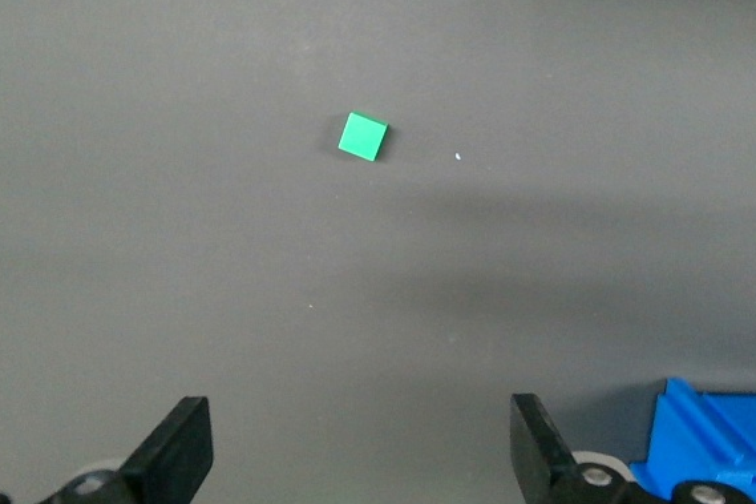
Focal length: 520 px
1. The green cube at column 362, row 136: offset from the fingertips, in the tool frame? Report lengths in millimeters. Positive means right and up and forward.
[-21, 126, 332]
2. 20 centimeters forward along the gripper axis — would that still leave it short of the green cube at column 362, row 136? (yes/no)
yes
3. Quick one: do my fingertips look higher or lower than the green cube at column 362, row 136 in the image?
lower
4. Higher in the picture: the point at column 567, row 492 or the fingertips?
the fingertips
